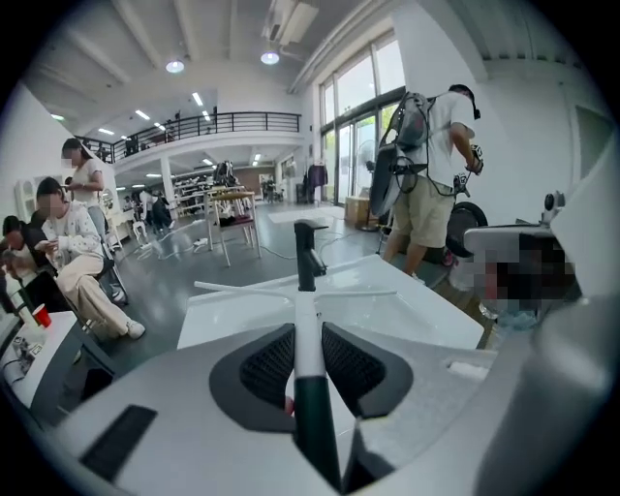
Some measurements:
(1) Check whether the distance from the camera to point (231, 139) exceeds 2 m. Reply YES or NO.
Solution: YES.
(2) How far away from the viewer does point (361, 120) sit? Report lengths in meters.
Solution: 2.66
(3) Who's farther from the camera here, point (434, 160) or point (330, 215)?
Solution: point (330, 215)
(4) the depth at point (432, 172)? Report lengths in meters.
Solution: 0.61
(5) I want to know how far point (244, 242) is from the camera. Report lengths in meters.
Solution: 1.87
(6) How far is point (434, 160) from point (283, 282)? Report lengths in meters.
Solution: 0.96
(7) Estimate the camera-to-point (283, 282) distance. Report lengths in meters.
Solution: 0.37
